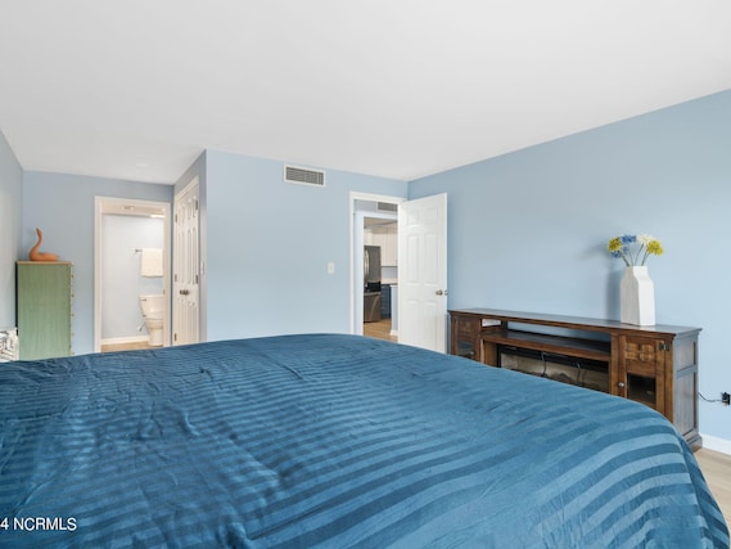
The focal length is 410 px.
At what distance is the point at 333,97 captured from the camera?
2731 millimetres

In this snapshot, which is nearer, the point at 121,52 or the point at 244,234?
the point at 121,52

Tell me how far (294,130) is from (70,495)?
123 inches

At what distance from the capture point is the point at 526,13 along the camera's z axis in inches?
72.9

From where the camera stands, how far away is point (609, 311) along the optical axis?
125 inches

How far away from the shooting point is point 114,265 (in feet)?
21.8

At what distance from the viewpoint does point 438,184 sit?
4.78m

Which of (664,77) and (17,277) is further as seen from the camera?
(17,277)

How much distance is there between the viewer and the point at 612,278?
3152 millimetres

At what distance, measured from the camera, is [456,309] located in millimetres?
4427

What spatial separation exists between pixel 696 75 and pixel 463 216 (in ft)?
7.58

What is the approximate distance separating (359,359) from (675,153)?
109 inches

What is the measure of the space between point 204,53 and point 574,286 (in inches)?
125

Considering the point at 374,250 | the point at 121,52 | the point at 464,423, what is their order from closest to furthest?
the point at 464,423, the point at 121,52, the point at 374,250

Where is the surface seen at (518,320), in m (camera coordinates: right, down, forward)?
(1.31, 0.39, 3.43)

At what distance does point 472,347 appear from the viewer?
3.81m

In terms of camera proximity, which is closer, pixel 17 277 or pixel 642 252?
pixel 642 252

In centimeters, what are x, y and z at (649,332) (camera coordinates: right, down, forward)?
(182, 37, 255)

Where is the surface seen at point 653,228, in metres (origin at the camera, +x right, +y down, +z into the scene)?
(2.11, -0.34, 2.93)

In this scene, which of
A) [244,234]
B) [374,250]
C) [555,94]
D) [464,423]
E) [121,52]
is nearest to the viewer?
[464,423]

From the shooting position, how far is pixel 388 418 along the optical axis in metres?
1.02

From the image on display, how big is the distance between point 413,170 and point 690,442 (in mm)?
3464

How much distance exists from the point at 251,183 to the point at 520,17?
2.89 m
